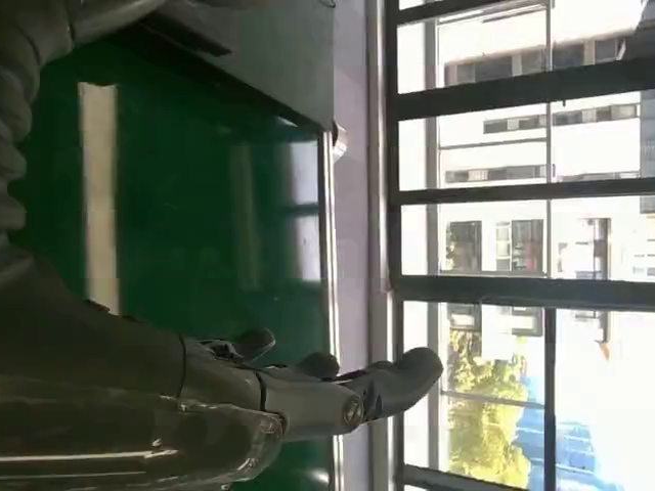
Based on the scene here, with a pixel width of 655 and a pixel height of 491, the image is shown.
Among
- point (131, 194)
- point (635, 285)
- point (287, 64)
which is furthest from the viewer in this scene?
point (635, 285)

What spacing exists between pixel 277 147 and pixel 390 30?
242.5cm

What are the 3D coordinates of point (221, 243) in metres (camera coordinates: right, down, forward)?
(-0.131, -0.002, 0.548)

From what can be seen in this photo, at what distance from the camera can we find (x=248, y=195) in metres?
0.596

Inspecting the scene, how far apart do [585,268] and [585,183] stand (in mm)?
452

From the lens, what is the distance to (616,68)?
2.260 meters

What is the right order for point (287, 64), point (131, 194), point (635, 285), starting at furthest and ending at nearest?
1. point (635, 285)
2. point (287, 64)
3. point (131, 194)

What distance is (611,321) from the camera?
7.401 ft

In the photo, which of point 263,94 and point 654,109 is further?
point 654,109

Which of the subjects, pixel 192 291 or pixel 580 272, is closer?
pixel 192 291

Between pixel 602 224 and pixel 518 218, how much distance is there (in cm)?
41.3

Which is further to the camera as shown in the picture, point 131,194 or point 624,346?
point 624,346

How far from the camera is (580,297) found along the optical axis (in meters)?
2.302

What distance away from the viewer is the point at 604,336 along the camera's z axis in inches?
89.42

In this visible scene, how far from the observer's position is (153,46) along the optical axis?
1.405ft

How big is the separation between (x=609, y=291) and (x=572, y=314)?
215mm

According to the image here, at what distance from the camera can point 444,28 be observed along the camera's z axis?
274.1 cm

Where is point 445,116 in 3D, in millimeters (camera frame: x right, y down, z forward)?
(716, -785, 2686)

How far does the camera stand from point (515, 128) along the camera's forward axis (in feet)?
8.272

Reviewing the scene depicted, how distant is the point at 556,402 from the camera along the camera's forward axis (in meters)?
2.363

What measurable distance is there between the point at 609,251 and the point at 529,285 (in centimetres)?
42.9

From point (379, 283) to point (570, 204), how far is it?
44.23 inches

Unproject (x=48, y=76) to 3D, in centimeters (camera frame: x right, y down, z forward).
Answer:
(-22.2, -13.5, 35.0)
